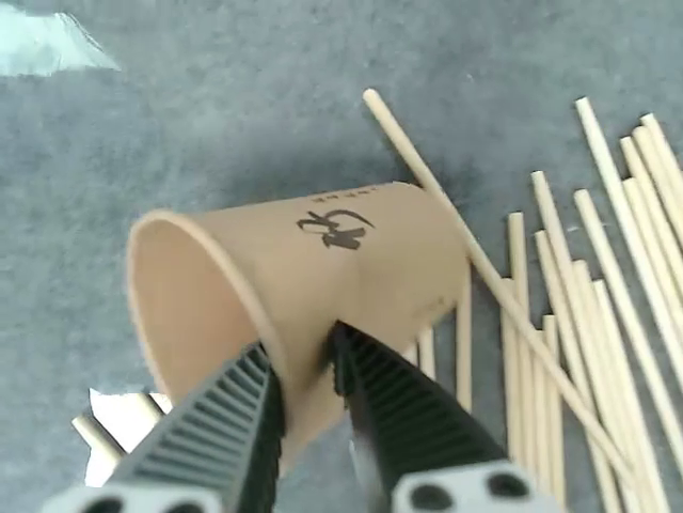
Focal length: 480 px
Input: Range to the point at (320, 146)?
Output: 19 cm
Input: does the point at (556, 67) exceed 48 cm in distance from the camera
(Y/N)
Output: N
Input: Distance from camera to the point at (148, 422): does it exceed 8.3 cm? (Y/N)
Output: Y
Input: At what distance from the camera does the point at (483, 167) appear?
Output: 20 cm
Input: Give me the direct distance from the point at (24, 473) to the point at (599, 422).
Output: 24 cm
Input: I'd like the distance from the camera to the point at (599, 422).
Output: 20 cm
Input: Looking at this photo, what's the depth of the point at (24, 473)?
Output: 19 cm
